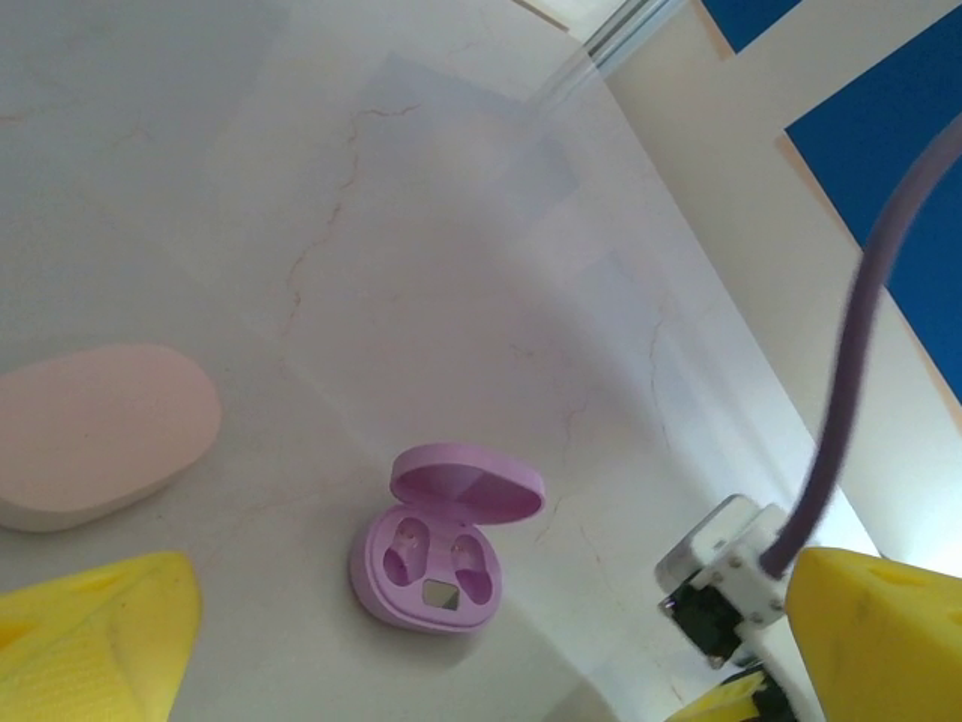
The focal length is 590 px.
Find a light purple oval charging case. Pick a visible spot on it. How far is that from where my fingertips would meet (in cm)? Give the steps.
Where the fingertips would meet: at (491, 580), depth ≈ 9.4 cm
Light purple oval charging case: at (426, 570), depth ≈ 20.2 cm
Ahead = object depth − fingertip depth = 20.2 − 9.4 = 10.8 cm
Right of the fingertips ≈ -2.1 cm
Down from the fingertips ≈ 3.7 cm
Distance = √(ahead² + right² + down²) = √(10.8² + (-2.1)² + 3.7²) = 11.6 cm
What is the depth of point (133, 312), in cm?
19.3
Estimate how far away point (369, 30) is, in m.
0.387
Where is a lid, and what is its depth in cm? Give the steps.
Location: (462, 482)
Opposite edges: (395, 465), (542, 501)
Apparent span = √((542 − 395)² + (501 − 465)²) = 151 px
Physical span ≈ 5.3 cm
Depth = focal length × physical span / apparent span = 590 × 5.3 / 151 = 20.7 cm
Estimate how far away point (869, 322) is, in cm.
14.9
